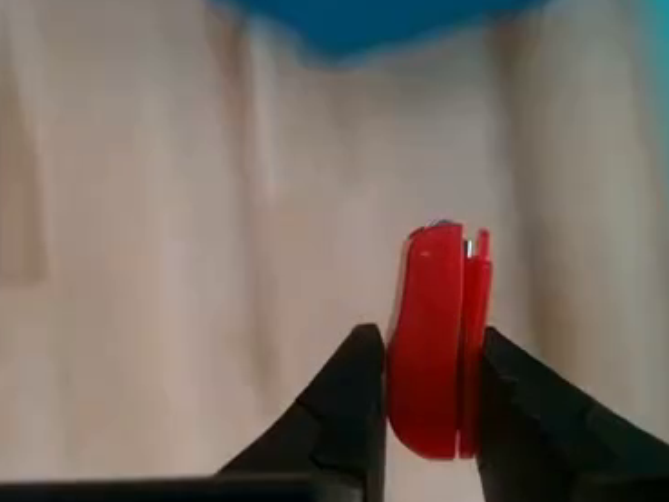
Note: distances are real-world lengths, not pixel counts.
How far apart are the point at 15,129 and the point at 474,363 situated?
23.1cm

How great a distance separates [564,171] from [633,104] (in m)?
0.032

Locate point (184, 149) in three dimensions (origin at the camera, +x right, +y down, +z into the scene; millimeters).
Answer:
(-58, -39, 231)

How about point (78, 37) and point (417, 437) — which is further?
point (78, 37)

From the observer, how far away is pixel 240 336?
22.1cm

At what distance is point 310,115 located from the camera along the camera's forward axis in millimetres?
220

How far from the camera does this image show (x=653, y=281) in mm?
188

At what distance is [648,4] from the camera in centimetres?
19.2

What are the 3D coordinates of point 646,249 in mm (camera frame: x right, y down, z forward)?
(104, -1, 189)

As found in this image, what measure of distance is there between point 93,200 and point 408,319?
18.2cm

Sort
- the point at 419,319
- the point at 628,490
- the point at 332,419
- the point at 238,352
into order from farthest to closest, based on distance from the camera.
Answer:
1. the point at 238,352
2. the point at 419,319
3. the point at 332,419
4. the point at 628,490

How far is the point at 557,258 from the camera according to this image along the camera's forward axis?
0.196 meters

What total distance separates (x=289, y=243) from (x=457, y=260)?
13.0 centimetres

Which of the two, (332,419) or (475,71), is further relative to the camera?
(475,71)

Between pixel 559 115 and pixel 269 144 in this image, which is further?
pixel 269 144

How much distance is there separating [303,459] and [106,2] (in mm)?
236

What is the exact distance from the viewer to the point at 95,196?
239mm

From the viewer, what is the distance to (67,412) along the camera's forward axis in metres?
0.237

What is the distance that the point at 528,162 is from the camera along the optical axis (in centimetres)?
20.0

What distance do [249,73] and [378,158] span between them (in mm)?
61

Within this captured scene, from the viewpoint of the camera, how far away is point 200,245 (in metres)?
0.227

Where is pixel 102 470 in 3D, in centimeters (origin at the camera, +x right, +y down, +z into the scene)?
(-8.9, 8.5, 23.2)

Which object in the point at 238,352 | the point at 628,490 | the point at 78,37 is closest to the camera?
the point at 628,490
